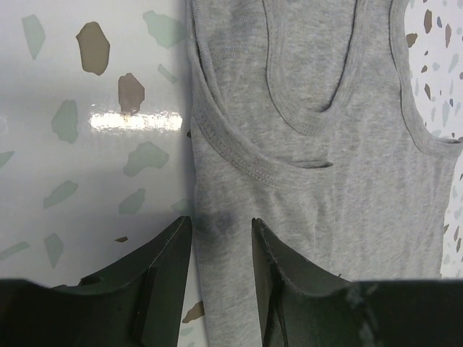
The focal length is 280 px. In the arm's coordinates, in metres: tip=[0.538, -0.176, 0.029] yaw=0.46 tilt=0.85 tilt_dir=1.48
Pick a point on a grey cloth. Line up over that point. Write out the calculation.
Grey cloth: at (314, 144)
Where the gripper would land: (210, 216)
Gap right in the picture ≈ 0.079 m
Gap up in the picture ≈ 0.039 m
Picture right, in the arm's axes = (cos(yaw), sin(yaw)) = (cos(0.46), sin(0.46)) = (0.896, 0.444)
Picture up, in the arm's axes = (-sin(yaw), cos(yaw)) = (-0.444, 0.896)
Move = gap right × picture right + gap up × picture up = 0.079 × (0.896, 0.444) + 0.039 × (-0.444, 0.896) = (0.053, 0.070) m
Target = tip + move = (0.538, -0.176) + (0.053, 0.070) = (0.591, -0.106) m
Distance to move = √(0.053² + 0.070²) = 0.088 m
Lined up already (within 0.02 m)? 0.088 ≥ 0.02, so no
